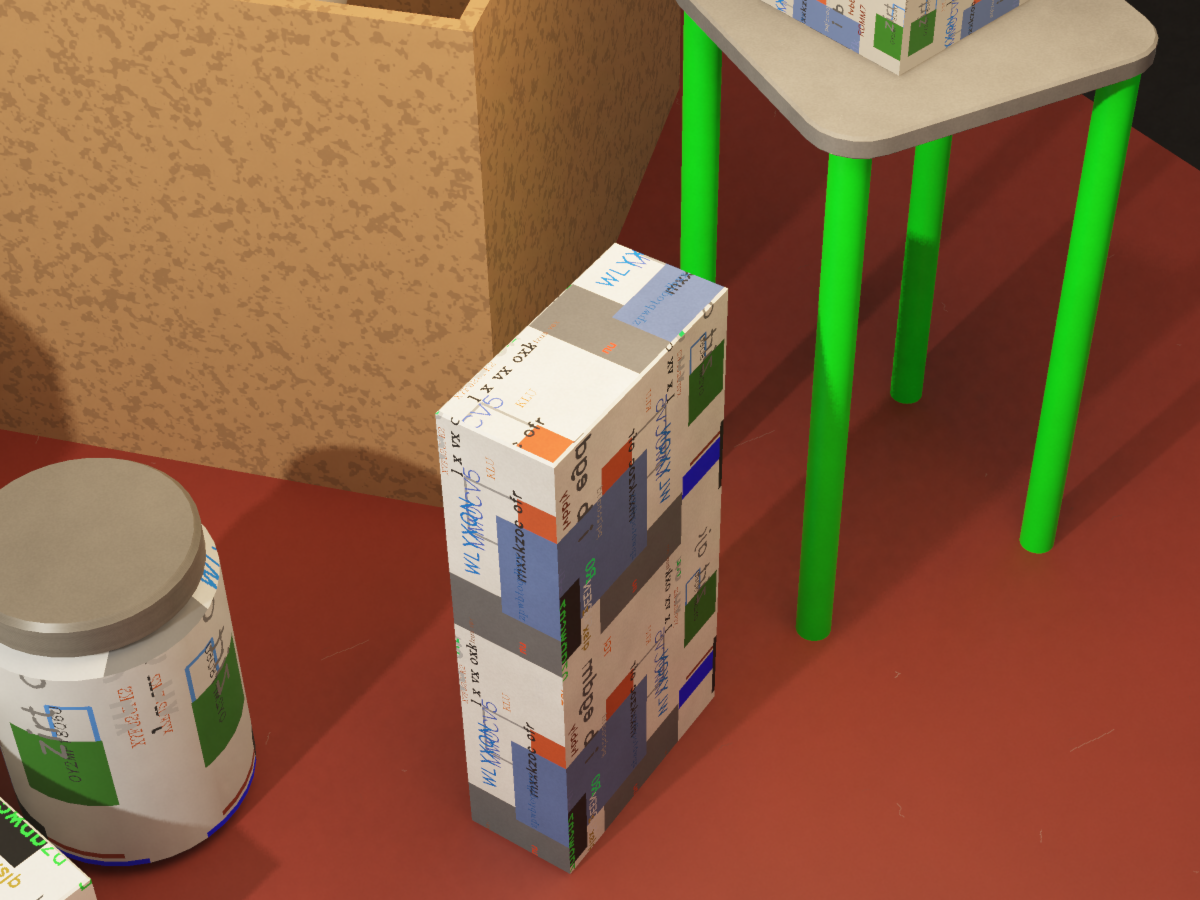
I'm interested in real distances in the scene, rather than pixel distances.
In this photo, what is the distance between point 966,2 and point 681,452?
16.2 centimetres

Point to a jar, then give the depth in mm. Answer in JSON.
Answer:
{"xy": [117, 664], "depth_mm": 661}

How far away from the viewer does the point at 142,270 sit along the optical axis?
0.81 metres

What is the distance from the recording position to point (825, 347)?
70.3 cm

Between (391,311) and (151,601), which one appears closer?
(151,601)

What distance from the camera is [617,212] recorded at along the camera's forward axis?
0.96 meters

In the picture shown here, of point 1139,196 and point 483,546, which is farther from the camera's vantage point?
point 1139,196

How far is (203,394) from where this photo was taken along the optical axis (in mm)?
842

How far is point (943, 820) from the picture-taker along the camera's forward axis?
74.0cm

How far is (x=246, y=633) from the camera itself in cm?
80.6

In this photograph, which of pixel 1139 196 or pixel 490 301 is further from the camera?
pixel 1139 196

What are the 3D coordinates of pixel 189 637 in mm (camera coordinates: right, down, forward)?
(-126, 58, 674)

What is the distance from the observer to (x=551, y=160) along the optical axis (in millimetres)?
827

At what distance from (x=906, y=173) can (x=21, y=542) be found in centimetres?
48.4

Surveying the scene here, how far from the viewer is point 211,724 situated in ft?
2.31

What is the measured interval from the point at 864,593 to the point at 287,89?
11.04 inches

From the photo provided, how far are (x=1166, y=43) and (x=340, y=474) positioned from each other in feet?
5.80

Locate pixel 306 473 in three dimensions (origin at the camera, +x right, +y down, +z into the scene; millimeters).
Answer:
(-115, 9, 858)
